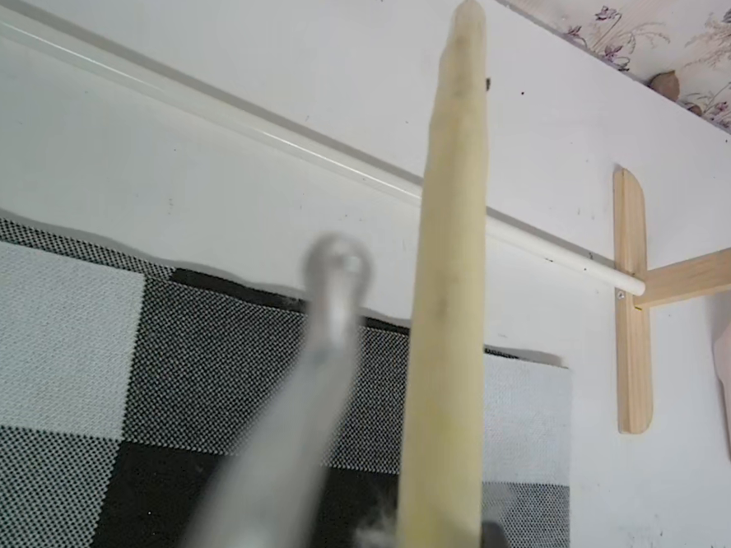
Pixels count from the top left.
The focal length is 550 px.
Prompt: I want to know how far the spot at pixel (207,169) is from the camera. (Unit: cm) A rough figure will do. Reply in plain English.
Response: The estimated depth of the spot at pixel (207,169) from the camera is 34 centimetres.

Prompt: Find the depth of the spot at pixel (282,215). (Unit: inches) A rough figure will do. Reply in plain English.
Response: The spot at pixel (282,215) has a depth from the camera of 14 inches.

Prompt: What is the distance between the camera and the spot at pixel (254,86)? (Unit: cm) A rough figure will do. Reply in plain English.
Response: From where the picture was taken, the spot at pixel (254,86) is about 37 centimetres away.

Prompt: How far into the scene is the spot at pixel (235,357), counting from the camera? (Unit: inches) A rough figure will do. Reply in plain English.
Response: The distance from the camera to the spot at pixel (235,357) is 12 inches.

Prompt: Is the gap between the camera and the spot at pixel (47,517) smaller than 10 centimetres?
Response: no

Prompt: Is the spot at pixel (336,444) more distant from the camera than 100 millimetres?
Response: yes

